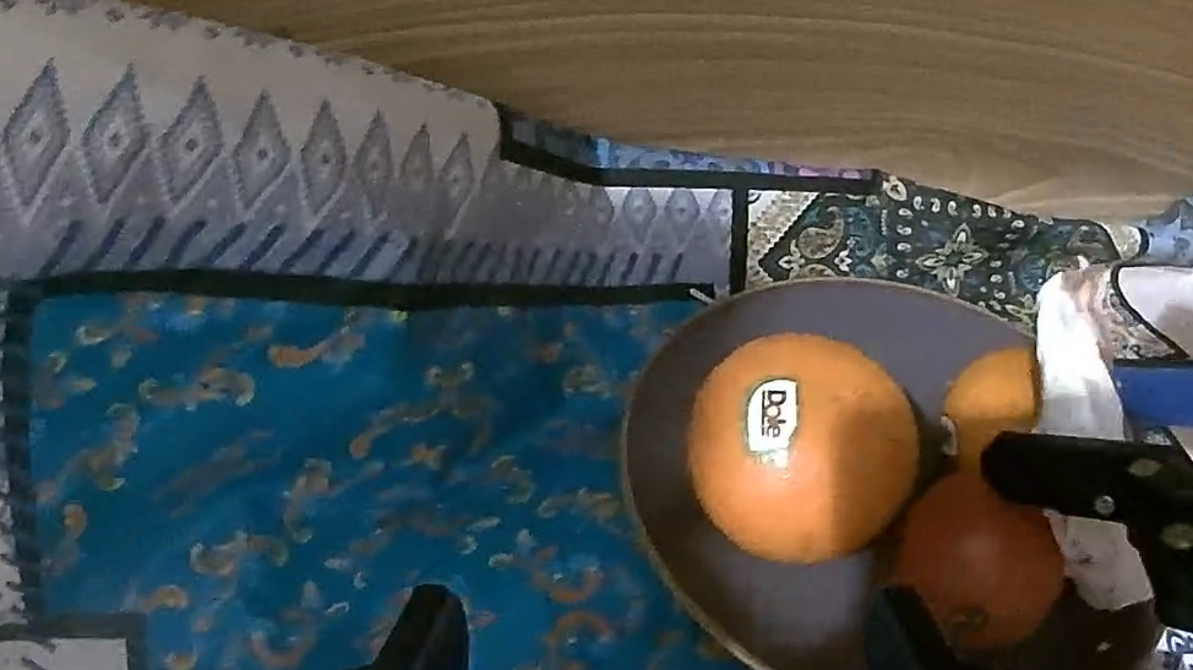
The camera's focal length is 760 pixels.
### Does the pale pinkish papery-skinned bulb @ [1072, 364] sit sideways between the biggest @ [802, 450] and the image's left edge?
A) no B) yes
A) no

### If the two objects switched spots, which would shift right in the camera's view, the biggest @ [802, 450] or the pale pinkish papery-skinned bulb @ [1072, 364]?
A) the pale pinkish papery-skinned bulb B) the biggest
B) the biggest

